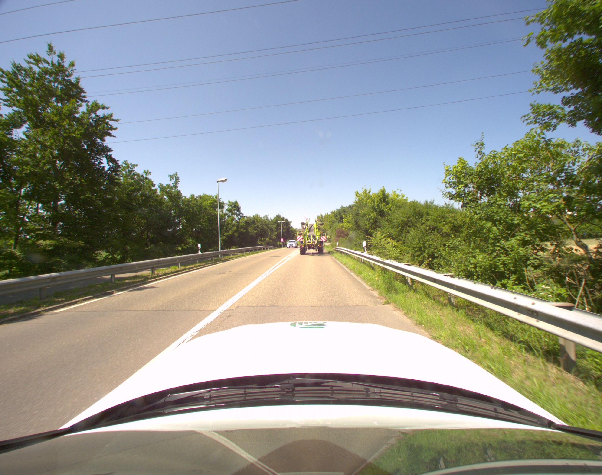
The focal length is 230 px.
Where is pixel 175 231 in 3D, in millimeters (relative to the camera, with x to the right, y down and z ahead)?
(-11808, -396, 20409)

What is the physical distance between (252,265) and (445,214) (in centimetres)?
977

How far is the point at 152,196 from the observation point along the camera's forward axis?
17.2 meters

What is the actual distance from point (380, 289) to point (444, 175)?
3.69 meters

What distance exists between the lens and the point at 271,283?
7299mm

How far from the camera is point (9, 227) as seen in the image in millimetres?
9390

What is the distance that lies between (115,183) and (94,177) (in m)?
1.71

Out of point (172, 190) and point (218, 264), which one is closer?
point (218, 264)

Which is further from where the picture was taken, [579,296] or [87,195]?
[87,195]

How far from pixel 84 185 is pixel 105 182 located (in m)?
1.81

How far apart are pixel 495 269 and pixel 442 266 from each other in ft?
3.73

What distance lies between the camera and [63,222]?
477 inches

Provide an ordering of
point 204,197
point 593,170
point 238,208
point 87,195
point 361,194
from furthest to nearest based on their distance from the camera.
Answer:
point 238,208, point 204,197, point 361,194, point 87,195, point 593,170

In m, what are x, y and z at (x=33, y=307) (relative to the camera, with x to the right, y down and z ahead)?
(-5.72, 1.49, 4.73)

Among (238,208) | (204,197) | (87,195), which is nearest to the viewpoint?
(87,195)

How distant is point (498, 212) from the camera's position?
542 cm

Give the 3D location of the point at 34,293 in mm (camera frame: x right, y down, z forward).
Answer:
(-7505, 1575, 6236)

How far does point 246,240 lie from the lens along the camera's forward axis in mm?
46360

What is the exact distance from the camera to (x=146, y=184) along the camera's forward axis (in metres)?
16.7

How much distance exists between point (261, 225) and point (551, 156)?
53.2 m

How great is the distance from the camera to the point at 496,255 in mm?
5508

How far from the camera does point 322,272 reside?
987cm

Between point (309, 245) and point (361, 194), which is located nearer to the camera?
point (309, 245)
